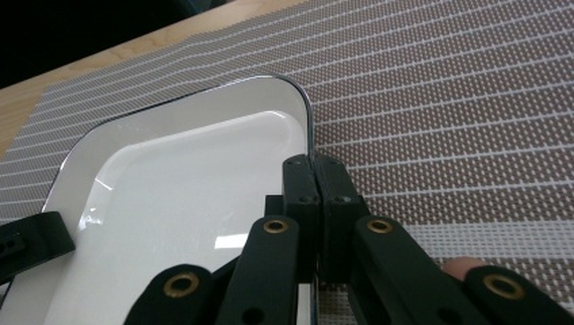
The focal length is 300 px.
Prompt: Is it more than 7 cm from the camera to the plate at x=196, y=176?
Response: Yes

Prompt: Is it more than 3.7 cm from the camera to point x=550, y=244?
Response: Yes

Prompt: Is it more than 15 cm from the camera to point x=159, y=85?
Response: Yes

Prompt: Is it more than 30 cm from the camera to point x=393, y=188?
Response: No

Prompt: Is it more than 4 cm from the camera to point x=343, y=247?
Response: Yes

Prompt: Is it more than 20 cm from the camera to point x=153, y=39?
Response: Yes

